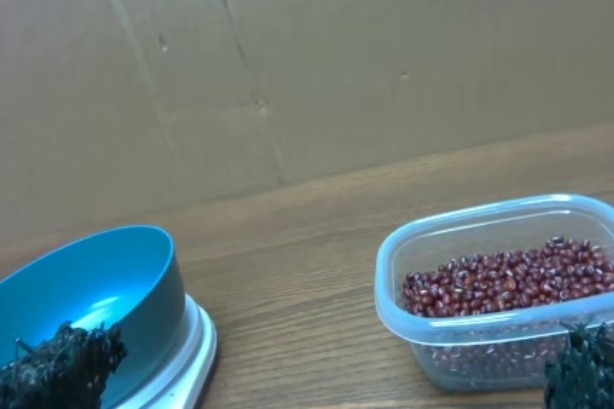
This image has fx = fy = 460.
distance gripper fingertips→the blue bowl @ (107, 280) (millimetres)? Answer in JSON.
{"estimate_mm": 371}
